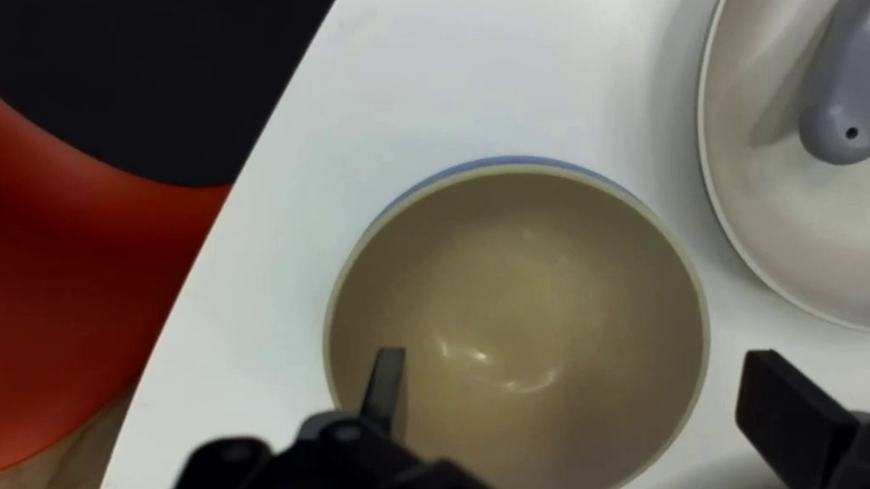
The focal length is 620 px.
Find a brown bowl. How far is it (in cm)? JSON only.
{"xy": [524, 281], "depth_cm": 30.2}
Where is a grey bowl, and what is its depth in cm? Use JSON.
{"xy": [509, 168], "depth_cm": 22.2}
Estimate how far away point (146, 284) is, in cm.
56.1
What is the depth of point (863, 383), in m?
0.343
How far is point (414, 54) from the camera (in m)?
0.292
